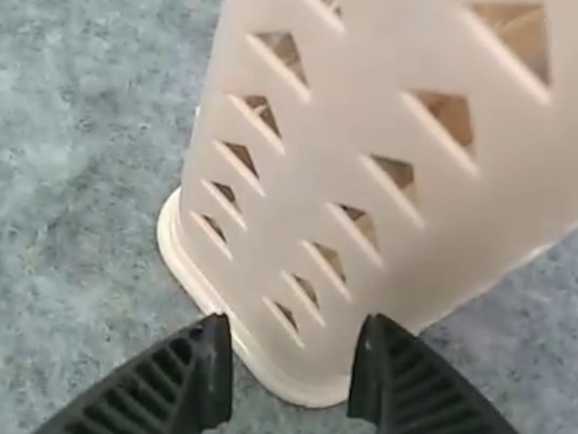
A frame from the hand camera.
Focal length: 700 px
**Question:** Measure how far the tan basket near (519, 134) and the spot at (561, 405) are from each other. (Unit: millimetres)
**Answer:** Around 126mm, point to point.

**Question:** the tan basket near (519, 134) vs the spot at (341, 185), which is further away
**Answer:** The more distant is the spot at (341, 185).

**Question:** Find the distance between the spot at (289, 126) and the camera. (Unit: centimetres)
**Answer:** 11.6cm, roughly.

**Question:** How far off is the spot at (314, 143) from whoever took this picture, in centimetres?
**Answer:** Somewhere near 11.3cm.

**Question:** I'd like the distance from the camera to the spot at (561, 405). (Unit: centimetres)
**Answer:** It's 18.6cm away.

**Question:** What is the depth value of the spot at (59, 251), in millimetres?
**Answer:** Maybe 166mm.

